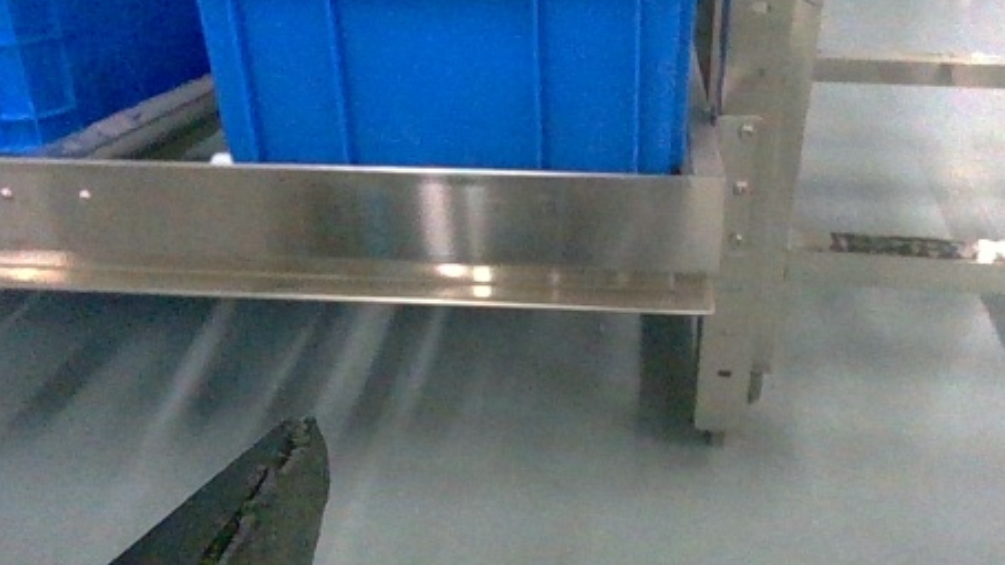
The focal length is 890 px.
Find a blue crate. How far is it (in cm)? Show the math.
Pixel: (408, 32)
Edges: (207, 29), (692, 36)
Span in the image = sqrt((692 - 207)^2 + (36 - 29)^2) = 485 px
Actual span: about 32.7 cm
Distance = focal length * actual span / span in the image = 890 * 32.7 / 485 = 60.0 cm
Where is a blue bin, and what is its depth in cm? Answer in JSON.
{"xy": [29, 18], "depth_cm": 64.4}
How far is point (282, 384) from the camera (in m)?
0.99
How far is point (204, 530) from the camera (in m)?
0.08
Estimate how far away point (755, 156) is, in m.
0.73
